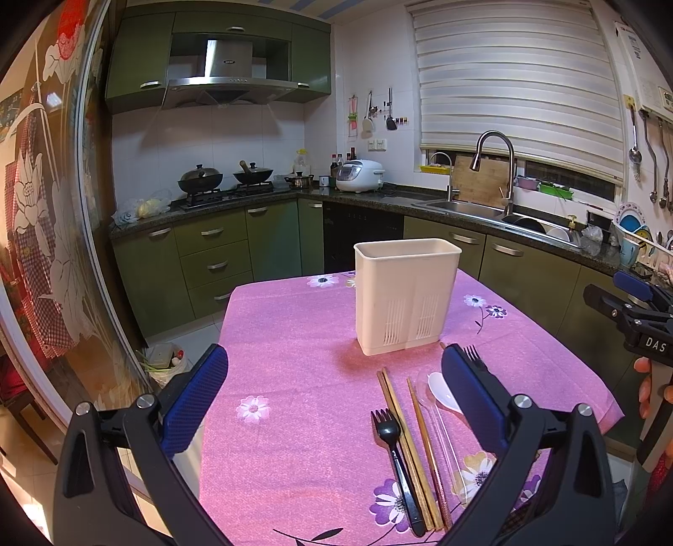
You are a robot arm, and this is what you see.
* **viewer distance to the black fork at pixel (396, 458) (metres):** 0.217
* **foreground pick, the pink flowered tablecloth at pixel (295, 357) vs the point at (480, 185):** pink flowered tablecloth at pixel (295, 357)
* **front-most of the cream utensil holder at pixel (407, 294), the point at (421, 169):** cream utensil holder at pixel (407, 294)
